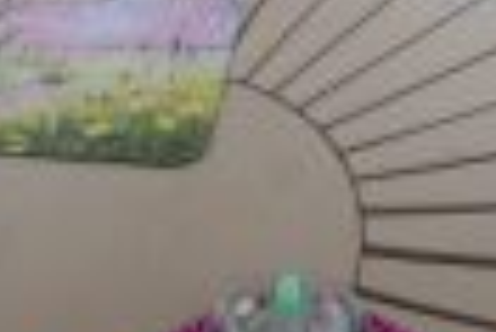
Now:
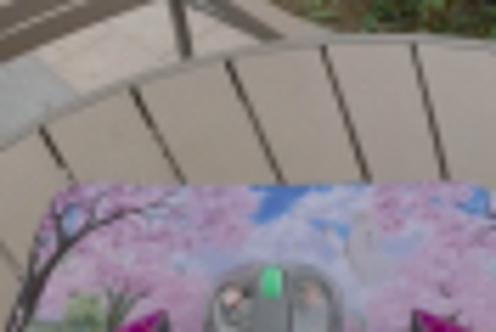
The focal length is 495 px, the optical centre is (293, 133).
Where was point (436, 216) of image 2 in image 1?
[194, 5]
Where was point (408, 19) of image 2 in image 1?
out of view
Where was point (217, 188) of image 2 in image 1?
out of view
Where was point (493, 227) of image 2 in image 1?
[228, 10]
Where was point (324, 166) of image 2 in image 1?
out of view
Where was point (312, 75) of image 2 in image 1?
out of view
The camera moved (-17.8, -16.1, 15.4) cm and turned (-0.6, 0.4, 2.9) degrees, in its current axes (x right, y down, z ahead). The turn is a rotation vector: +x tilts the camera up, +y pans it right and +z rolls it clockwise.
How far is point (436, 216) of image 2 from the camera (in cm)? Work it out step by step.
Match in image 1: (194, 5)
Lens distortion: too large to triangulate
Depth: about 26.8 cm
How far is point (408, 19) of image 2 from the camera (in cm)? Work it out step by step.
Match in image 1: out of view, so can't triangulate
Depth: about 170.8 cm
